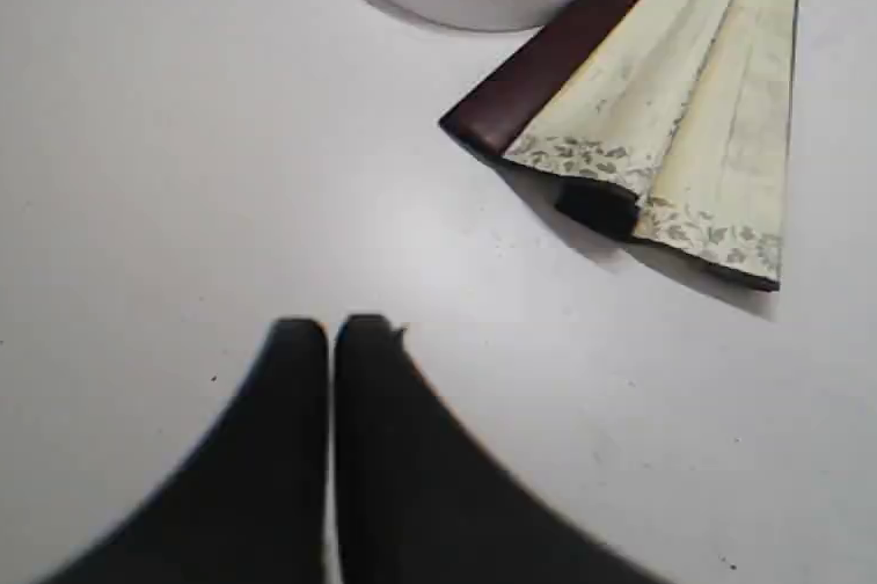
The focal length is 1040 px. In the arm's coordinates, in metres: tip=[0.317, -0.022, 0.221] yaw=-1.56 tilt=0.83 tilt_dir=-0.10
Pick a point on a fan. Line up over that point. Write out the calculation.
Fan: at (677, 99)
Where the gripper would land: (227, 578)
Offset right in the image ~ 0.185 m
Offset up in the image ~ 0.188 m
Image right, in the arm's axes = (cos(yaw), sin(yaw)) = (cos(-1.56), sin(-1.56)) = (0.011, -1.000)
Image up, in the arm's axes = (-sin(yaw), cos(yaw)) = (1.000, 0.011)
Move = offset right * image right + offset up * image up = 0.185 * (0.011, -1.000) + 0.188 * (1.000, 0.011) = (0.190, -0.183) m
New position = tip + move = (0.317, -0.022) + (0.190, -0.183) = (0.507, -0.205) m
Length of the move = sqrt(0.190**2 + (-0.183)**2) = 0.264 m
Lined up before the move (within 0.02 m)? 0.264 >= 0.02, so no
